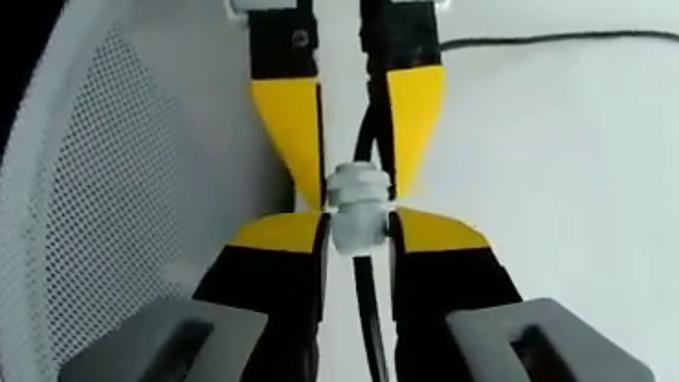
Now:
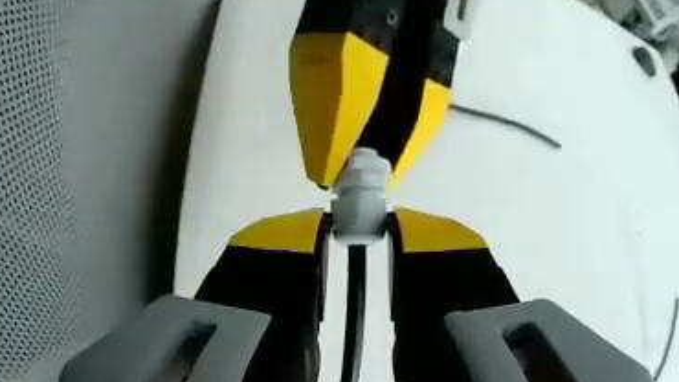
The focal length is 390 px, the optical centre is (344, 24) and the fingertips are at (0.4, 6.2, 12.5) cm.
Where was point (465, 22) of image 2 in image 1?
out of view
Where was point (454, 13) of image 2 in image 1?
out of view
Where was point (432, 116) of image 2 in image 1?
[418, 105]
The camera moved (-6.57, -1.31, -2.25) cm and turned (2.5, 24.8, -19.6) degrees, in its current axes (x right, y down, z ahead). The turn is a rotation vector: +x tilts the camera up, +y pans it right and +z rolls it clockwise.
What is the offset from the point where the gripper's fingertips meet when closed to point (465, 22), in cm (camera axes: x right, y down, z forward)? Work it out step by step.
In image 1: out of view, so can't triangulate
Estimated depth ≈ 16.1 cm
Right of the camera ≈ 5.2 cm
Down from the camera ≈ -0.1 cm
Offset = (right, down, depth) - fingertips = (5.2, -0.1, 16.1) - (0.4, 6.2, 12.5) = (4.8, -6.3, 3.6) cm
Between the fingers? no
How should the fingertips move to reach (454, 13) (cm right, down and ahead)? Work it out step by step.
In image 1: out of view, so can't triangulate
Estimated depth ≈ 15.6 cm
Right of the camera = (x - centre x) * depth / focal length = (454 - 344) * 15.6 / 390 = 4.4 cm
Down from the camera = (y - centre y) * depth / focal length = (13 - 24) * 15.6 / 390 = -0.4 cm
Offset = (right, down, depth) - fingertips = (4.4, -0.4, 15.6) - (0.4, 6.2, 12.5) = (4.0, -6.6, 3.1) cm
Between the fingers? no
